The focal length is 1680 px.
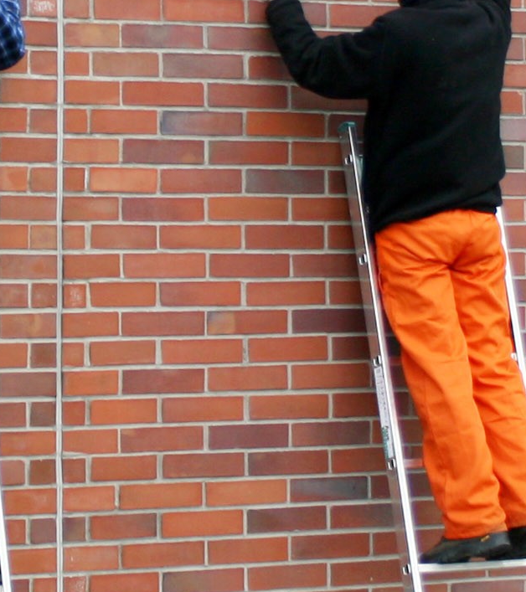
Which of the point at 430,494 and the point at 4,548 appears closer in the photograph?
the point at 4,548

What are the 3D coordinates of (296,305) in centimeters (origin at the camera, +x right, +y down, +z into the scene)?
(10, 3, 502)

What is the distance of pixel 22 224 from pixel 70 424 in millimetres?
581

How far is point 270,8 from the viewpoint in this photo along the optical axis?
491 cm

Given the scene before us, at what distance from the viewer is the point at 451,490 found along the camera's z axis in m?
4.66

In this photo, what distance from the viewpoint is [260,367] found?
4.96m

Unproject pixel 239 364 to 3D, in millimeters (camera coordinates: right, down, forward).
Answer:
(-68, 202, 4942)

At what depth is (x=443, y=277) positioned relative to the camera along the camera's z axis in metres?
4.79

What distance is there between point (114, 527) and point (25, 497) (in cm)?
27

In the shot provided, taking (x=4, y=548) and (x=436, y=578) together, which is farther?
(x=436, y=578)

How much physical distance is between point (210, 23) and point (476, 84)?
79 cm

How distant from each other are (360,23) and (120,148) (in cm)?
87

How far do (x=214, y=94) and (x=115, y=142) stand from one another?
1.12 ft

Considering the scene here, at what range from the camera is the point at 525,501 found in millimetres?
4756

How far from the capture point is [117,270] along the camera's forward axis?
15.8ft

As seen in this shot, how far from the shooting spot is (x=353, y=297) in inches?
201

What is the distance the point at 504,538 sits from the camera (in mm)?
4660

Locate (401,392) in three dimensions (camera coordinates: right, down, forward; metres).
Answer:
(0.42, 0.29, 5.14)

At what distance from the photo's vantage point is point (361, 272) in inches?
197

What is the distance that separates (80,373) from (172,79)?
901 mm
